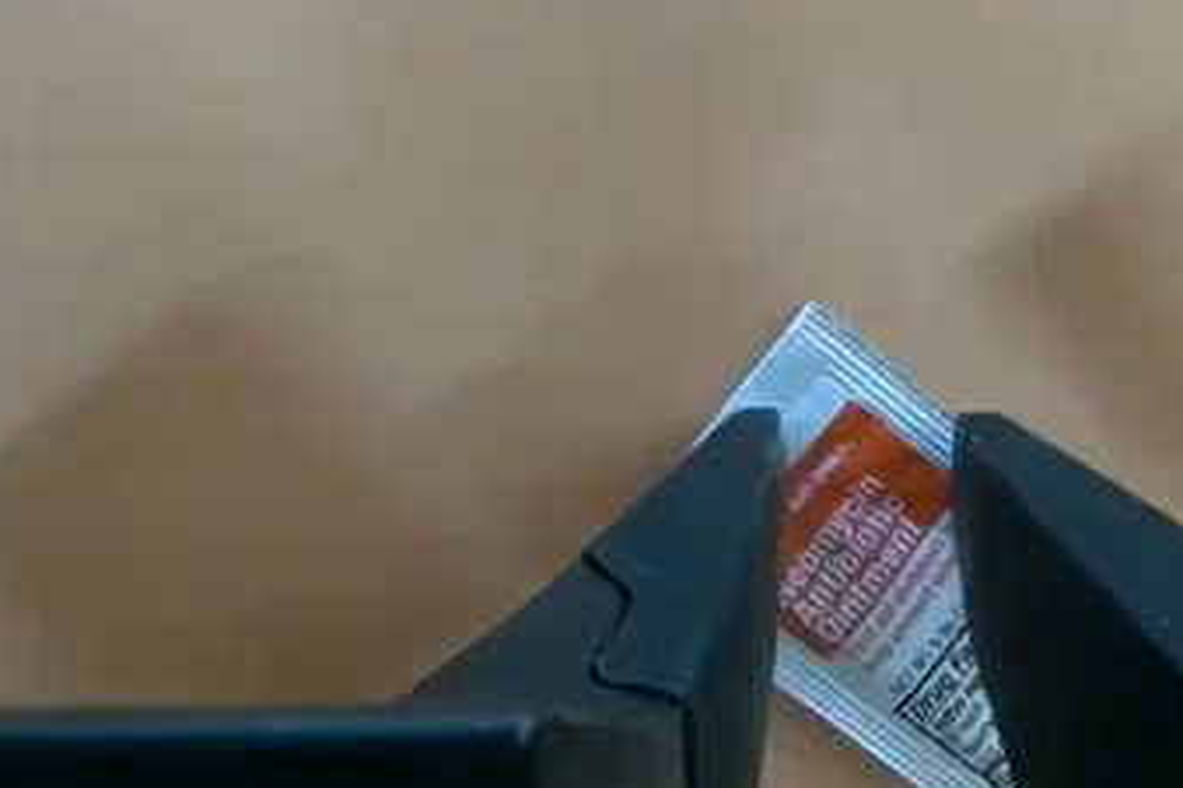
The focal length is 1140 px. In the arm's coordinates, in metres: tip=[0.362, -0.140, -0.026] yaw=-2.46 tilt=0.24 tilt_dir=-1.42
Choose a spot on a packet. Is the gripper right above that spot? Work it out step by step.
Packet: at (820, 344)
Going straight down, the gripper lands at: (864, 456)
Gap right in the picture ≈ -0.006 m
Gap up in the picture ≈ 0.014 m
Picture right, in the arm's axes = (cos(yaw), sin(yaw)) = (cos(-2.46), sin(-2.46)) = (-0.777, -0.630)
Picture up, in the arm's axes = (-sin(yaw), cos(yaw)) = (0.630, -0.777)
Move = gap right × picture right + gap up × picture up = -0.006 × (-0.777, -0.630) + 0.014 × (0.630, -0.777) = (0.013, -0.007) m
Target = tip + move = (0.362, -0.140) + (0.013, -0.007) = (0.375, -0.147) m
Length of the move = √(0.013² + (-0.007)²) = 0.015 m
Lined up (within 0.02 m)? 0.015 < 0.02, so yes
